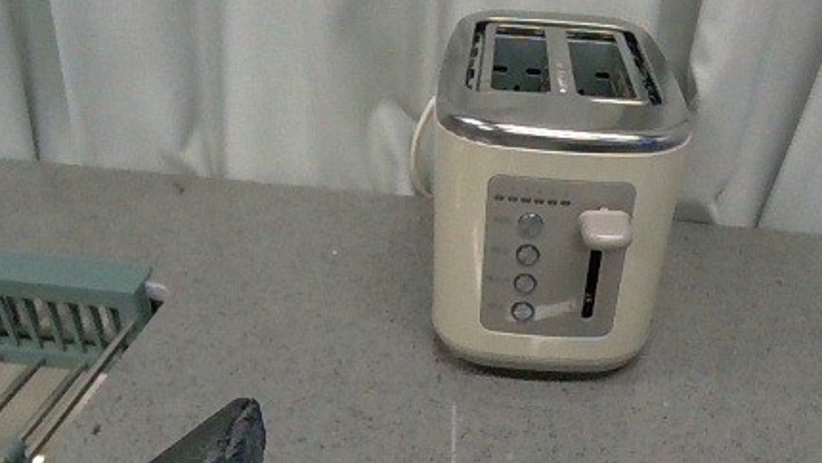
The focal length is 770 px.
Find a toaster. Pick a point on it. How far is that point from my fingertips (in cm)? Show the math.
Where the fingertips would meet: at (579, 425), depth ≈ 10.2 cm
Toaster: at (555, 284), depth ≈ 46.3 cm
Forward = object depth - fingertip depth = 46.3 - 10.2 = 36.1 cm
Right of the fingertips ≈ 2.2 cm
Down from the fingertips ≈ -2.0 cm
Distance = √(forward² + right² + down²) = √(36.1² + 2.2² + (-2.0)²) = 36.2 cm
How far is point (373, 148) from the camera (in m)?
0.727
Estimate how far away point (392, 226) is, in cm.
69.5
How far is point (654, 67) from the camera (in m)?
0.514
